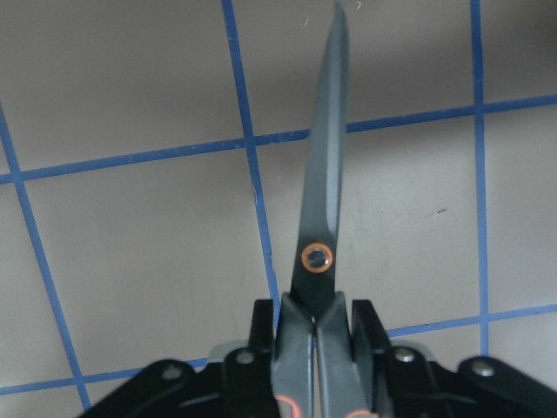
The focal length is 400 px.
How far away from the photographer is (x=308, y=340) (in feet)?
0.45

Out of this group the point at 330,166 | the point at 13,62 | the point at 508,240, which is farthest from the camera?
the point at 508,240

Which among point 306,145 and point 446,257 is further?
point 446,257

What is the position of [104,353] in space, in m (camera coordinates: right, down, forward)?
(-0.201, 0.165, 0.456)

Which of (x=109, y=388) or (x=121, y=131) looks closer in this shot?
(x=121, y=131)

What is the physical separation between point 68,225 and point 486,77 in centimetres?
46.1

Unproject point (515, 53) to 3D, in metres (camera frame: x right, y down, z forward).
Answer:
(0.237, -0.157, 0.408)

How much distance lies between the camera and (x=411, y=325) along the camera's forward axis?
1.519ft

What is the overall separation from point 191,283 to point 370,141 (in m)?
0.24

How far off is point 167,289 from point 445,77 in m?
0.37

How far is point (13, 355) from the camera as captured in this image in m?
0.45

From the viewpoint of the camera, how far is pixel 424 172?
42.8 centimetres

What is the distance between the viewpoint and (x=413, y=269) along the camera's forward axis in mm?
449

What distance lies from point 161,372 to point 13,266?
416 mm

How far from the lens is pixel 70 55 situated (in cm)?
39.0

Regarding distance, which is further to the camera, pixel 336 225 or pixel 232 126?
pixel 232 126

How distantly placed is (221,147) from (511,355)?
0.41m

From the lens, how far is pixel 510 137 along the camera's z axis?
0.42m

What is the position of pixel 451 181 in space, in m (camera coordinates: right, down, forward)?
(0.181, -0.028, 0.431)

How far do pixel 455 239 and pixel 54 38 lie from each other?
45.9 cm

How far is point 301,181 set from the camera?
424 mm

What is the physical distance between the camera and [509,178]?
43.4 cm

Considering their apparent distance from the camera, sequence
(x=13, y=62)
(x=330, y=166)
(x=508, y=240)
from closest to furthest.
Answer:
1. (x=330, y=166)
2. (x=13, y=62)
3. (x=508, y=240)
